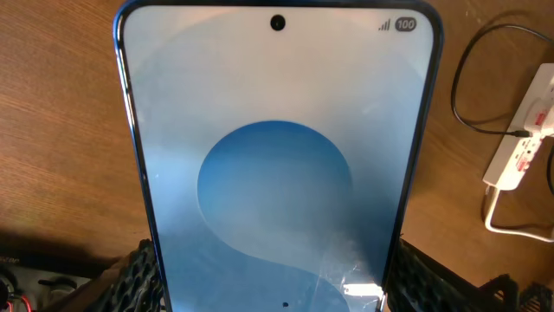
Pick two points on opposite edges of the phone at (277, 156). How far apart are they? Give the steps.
Real size ≈ 7.6 cm
Endpoints: (136, 156), (416, 156)
Size in pixels = 416 − 136 = 280 px
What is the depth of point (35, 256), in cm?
30.8
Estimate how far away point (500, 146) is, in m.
0.465
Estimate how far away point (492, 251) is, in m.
0.571
